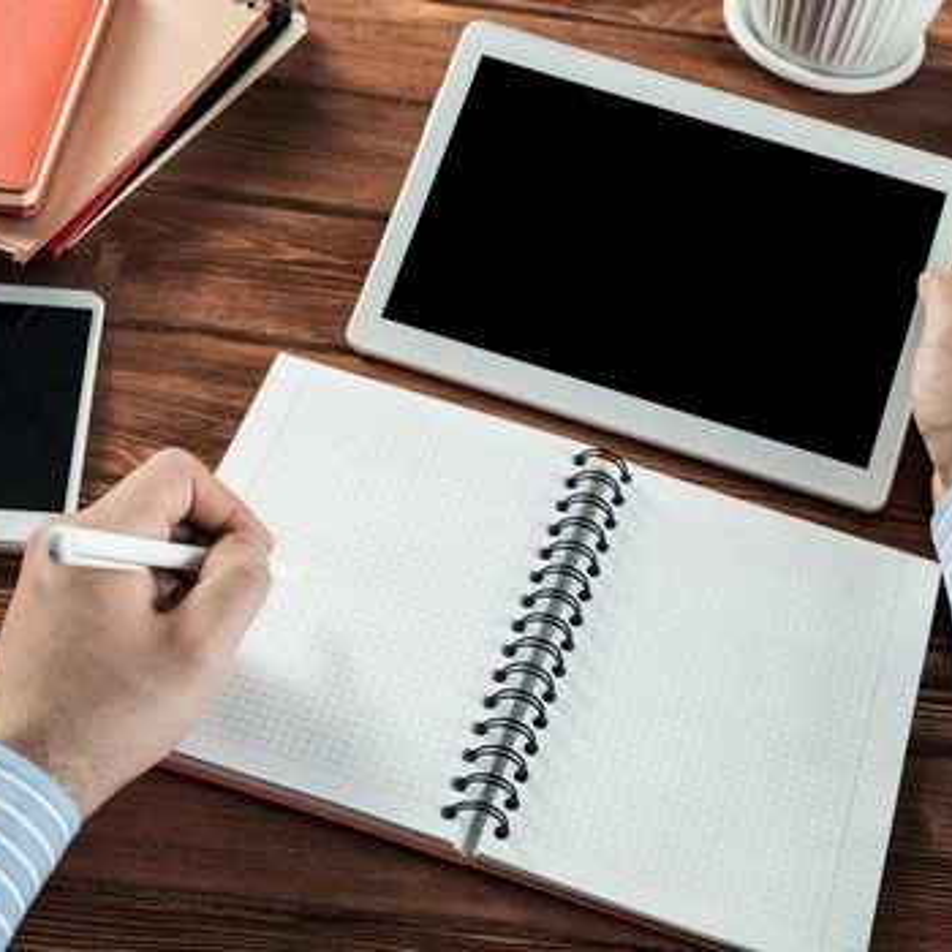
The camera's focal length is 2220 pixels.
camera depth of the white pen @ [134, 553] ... 0.85 meters
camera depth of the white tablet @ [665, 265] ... 1.02 meters
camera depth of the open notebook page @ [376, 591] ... 0.95 meters
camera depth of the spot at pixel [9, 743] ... 0.86 meters
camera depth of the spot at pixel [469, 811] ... 0.90 meters
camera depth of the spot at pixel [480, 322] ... 1.01 meters
